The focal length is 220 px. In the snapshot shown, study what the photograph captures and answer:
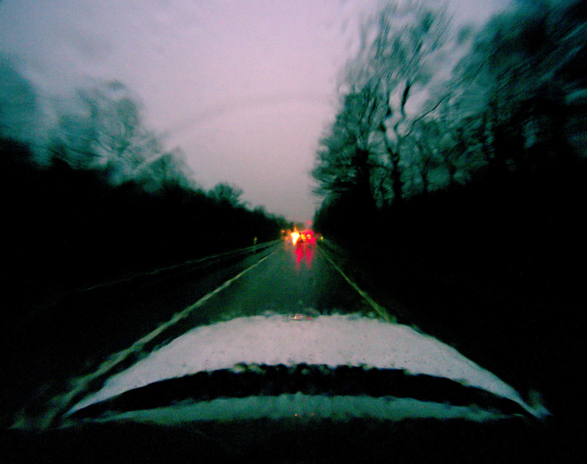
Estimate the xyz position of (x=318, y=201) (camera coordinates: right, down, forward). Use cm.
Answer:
(309, -420, 3252)

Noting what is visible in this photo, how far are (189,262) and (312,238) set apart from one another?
1502 centimetres

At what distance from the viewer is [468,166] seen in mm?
11375

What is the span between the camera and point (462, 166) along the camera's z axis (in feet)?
36.7

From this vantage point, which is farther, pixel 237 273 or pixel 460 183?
pixel 460 183

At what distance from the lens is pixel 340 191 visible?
105ft

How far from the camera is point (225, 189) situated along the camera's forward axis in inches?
1573

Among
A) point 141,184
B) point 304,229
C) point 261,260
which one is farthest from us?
point 304,229

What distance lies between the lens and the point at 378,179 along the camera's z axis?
815 inches

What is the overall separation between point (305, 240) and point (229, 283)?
1818 cm

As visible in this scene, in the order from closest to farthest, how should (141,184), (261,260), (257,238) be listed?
1. (261,260)
2. (141,184)
3. (257,238)

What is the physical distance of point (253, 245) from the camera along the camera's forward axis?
3026cm

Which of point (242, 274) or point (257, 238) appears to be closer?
point (242, 274)

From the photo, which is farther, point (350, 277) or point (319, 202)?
point (319, 202)

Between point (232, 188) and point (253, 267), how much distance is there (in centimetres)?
3207

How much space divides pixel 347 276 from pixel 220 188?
37.2 metres

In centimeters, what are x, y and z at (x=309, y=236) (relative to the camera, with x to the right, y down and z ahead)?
(133, 65, 2468)

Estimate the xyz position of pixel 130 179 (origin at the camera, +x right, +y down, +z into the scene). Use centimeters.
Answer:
(-1295, -390, 1705)

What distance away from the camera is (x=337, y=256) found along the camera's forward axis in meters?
13.3

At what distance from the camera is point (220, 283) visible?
643 cm

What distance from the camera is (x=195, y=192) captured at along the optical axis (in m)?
31.4

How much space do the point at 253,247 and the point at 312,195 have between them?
11503 millimetres

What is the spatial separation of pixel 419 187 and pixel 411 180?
10.5 ft
